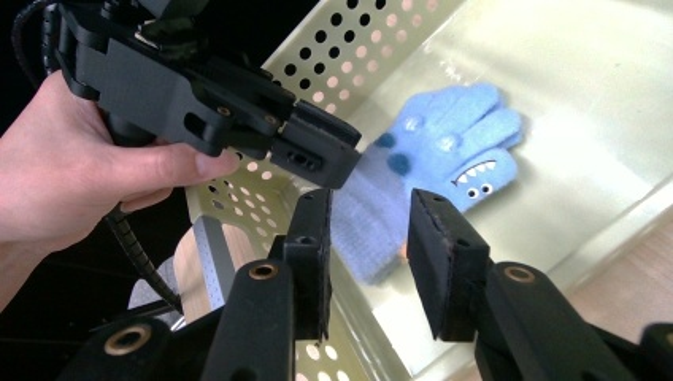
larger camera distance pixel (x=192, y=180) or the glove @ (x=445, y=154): the glove @ (x=445, y=154)
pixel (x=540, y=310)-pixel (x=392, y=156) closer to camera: pixel (x=540, y=310)
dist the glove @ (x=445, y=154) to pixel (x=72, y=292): 1.327 m
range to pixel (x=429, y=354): 0.181 m
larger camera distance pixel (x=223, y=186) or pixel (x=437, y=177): pixel (x=223, y=186)
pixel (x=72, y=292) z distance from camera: 1.098 m
